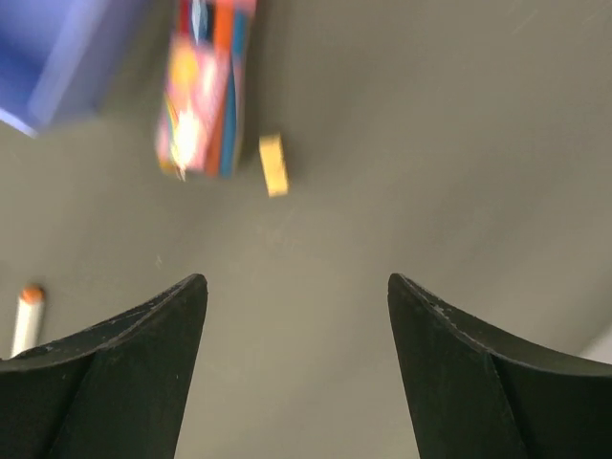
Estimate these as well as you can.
Could you tell me how far to the left or right the purple-blue bin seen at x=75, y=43 is from the fingers (m)?
=> 0.094 to the left
Along the gripper's pointing direction, how far is the fingertip plane from the purple-blue bin (m)?
=> 0.083
Lateral shift needed to align the end effector with the tiny tan block (m)?
=> 0.018 to the left
